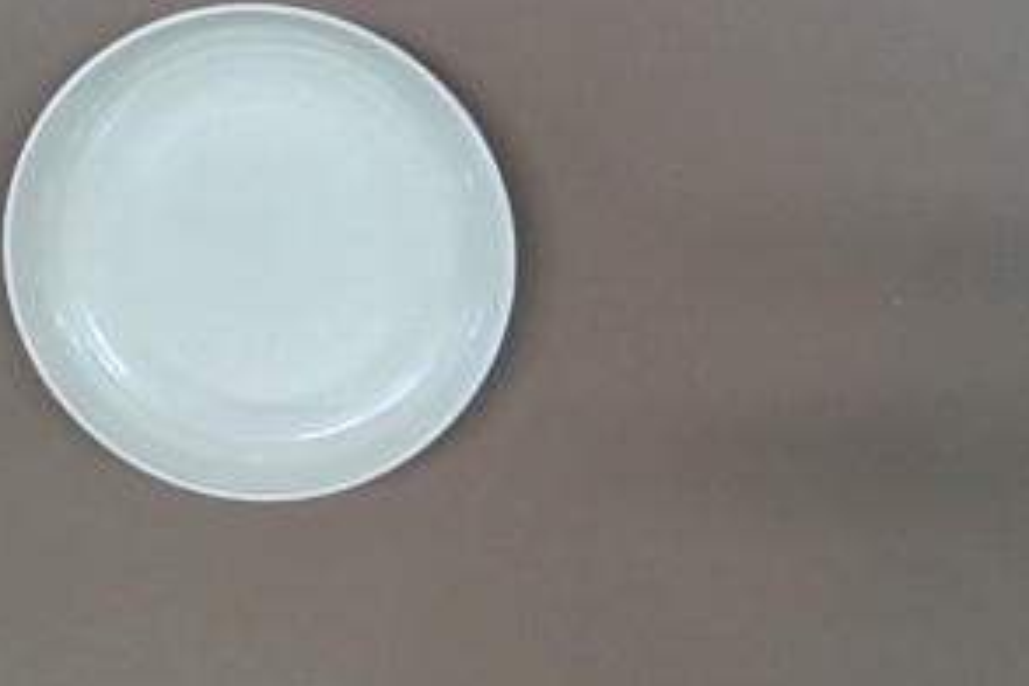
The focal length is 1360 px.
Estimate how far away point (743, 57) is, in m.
0.527
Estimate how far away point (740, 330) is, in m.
0.553
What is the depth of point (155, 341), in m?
0.553
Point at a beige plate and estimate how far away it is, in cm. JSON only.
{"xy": [260, 250], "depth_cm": 54.4}
